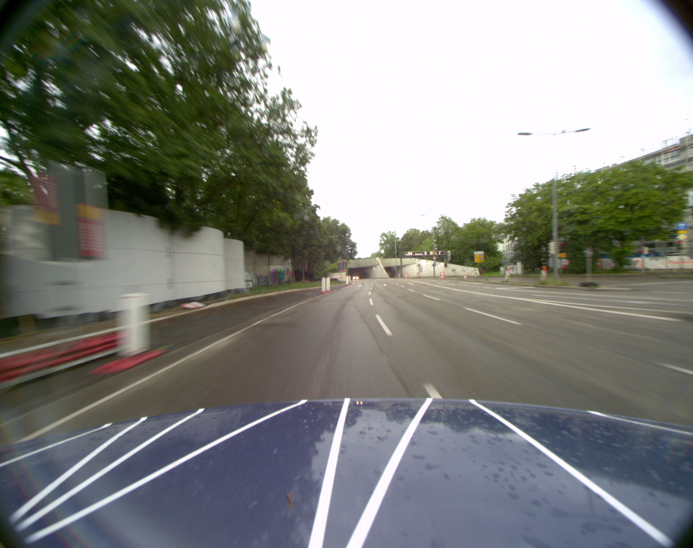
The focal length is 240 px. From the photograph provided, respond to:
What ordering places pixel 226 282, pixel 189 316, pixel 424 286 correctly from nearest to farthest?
1. pixel 189 316
2. pixel 226 282
3. pixel 424 286

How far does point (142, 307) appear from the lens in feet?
33.7

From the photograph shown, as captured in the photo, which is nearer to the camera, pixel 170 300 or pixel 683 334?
pixel 683 334

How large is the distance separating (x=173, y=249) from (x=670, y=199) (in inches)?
2038

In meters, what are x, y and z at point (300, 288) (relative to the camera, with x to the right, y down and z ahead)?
(-4.79, 1.19, 24.45)

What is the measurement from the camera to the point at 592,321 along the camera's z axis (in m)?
6.82

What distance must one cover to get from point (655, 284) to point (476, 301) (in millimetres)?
17116

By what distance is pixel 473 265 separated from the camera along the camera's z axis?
2165 inches

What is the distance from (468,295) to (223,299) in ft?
47.7

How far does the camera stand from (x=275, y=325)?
26.8 ft

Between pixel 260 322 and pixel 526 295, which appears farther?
pixel 526 295

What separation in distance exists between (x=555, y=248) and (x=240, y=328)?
21.7 m

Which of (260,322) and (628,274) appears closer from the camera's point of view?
(260,322)

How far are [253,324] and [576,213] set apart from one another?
41260mm

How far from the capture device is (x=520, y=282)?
891 inches

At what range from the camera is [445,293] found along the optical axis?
1678cm

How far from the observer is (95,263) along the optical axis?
4.29 metres

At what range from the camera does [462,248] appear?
2602 inches

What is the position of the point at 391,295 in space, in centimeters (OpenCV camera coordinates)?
(305, 129, 1699)

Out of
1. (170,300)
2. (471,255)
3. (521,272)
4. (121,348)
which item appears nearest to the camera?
(121,348)

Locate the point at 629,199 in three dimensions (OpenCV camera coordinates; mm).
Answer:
(32644, -8910, 28178)

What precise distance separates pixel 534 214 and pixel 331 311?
123ft

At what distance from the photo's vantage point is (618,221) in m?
30.2
